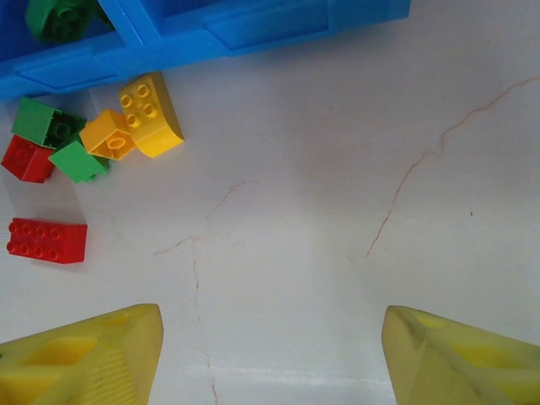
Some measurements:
Question: Any idea how far the red cube @ (25, 159) is from the long red brick @ (46, 240)? Report lengths in cm.
Answer: 7.2 centimetres

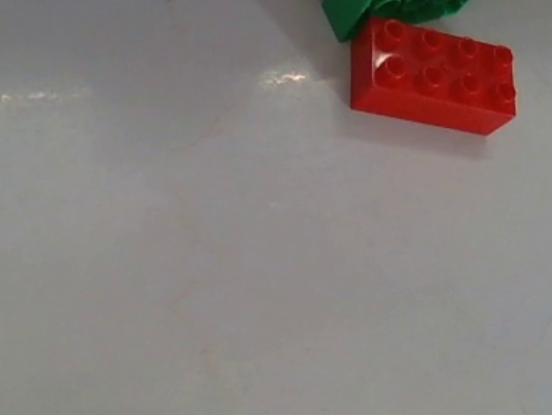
Question: Any idea how far the surface at (189, 52) is from the red brick @ (433, 75)? Report lengths in cm.
Answer: 9.4 centimetres

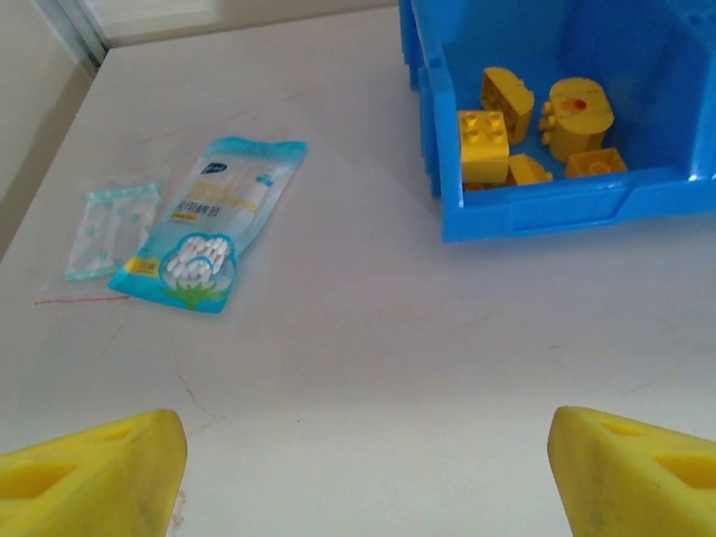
Question: Any idea how far the surface at (402, 87) is from the tray wall @ (559, 207)? Report lengths in cm.
Answer: 21.9 centimetres

